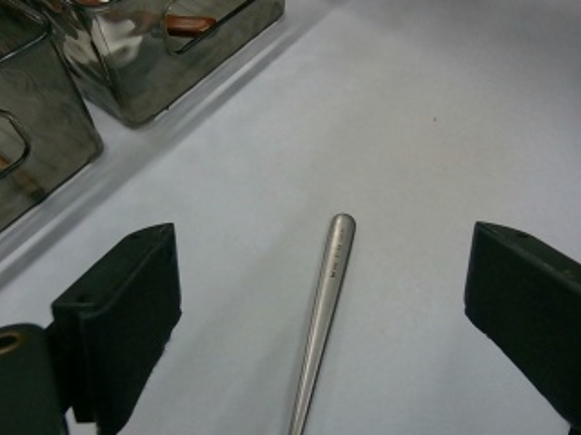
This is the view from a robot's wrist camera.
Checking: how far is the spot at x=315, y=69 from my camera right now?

About 266 millimetres.

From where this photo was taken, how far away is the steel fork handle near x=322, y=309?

About 188 millimetres.

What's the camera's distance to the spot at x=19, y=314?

About 176 millimetres.

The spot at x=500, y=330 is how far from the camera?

About 87 millimetres.

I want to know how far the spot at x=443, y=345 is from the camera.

About 186 millimetres.

